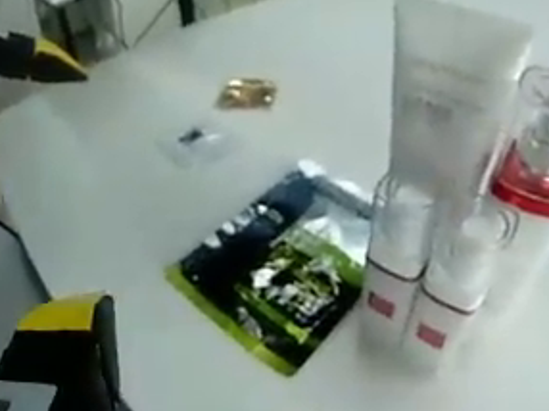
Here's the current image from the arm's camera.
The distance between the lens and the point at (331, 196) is 330 mm.
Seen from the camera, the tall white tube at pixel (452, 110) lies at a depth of 152 mm.
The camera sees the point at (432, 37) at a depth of 142 mm.
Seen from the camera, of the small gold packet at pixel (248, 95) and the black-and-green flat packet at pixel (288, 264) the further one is the small gold packet.
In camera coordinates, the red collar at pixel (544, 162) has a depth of 132 mm.
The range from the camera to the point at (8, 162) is 402 mm.
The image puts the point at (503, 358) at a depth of 212 mm.
